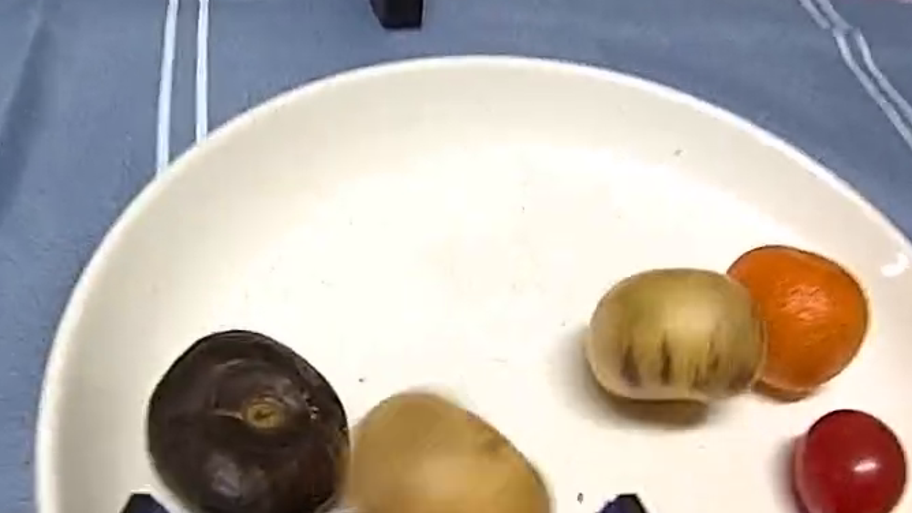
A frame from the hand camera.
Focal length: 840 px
[request] For a grab at the centre of this view, which way should the robot correct to get the yellow-green fruit @ x=671, y=333, left or right?
[reply] Right
[request] Should the operator aim the camera further right or left to push the yellow-green fruit @ x=671, y=333 out of the frame sooner?
[reply] Left
